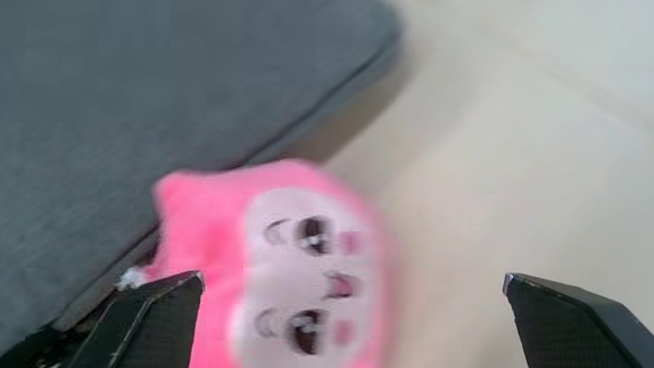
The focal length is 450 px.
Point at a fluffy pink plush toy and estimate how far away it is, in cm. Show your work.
Location: (287, 248)
Edge pixels: (158, 255), (385, 332)
Size in pixels = sqrt((385 - 158)^2 + (332 - 255)^2) = 240 px
Real size: about 7.7 cm
Distance from the camera = focal length * real size / size in pixels = 450 * 7.7 / 240 = 14.4 cm
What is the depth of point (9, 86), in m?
0.180
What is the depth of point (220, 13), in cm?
19.4
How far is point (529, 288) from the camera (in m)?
0.093
